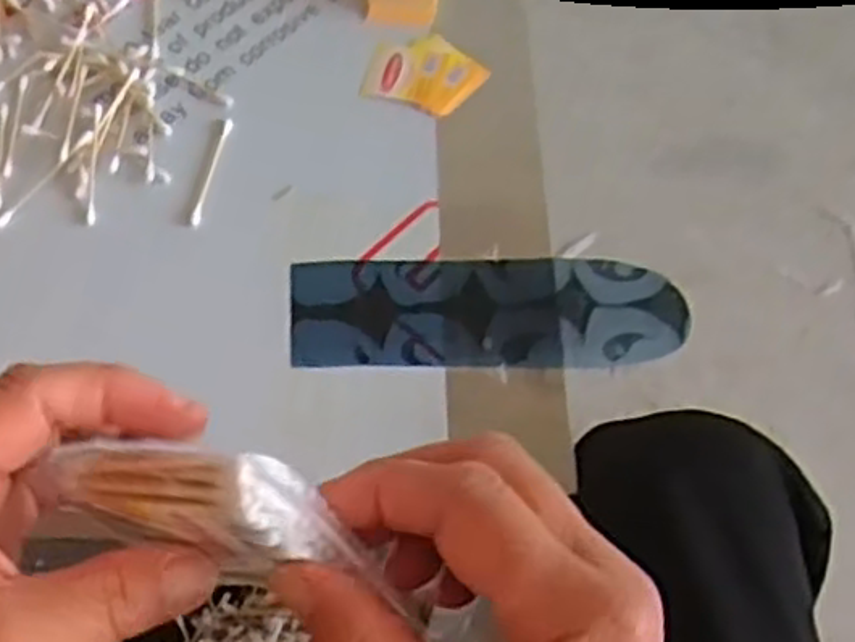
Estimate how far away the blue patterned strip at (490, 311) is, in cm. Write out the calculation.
Opposite edges: (290, 311), (689, 311)
True size ≈ 20.0 cm
Apparent size = 689 - 290 = 399 px
Focal length ≈ 1030 px
Depth = focal length · true size / apparent size = 1030 · 20.0 / 399 = 51.6 cm
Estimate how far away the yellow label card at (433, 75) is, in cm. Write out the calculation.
Opposite edges: (375, 53), (481, 86)
True size ≈ 6.3 cm
Apparent size = √((481 - 375)² + (86 - 53)²) = 111 px
Depth = focal length · true size / apparent size = 1030 · 6.3 / 111 = 58.5 cm
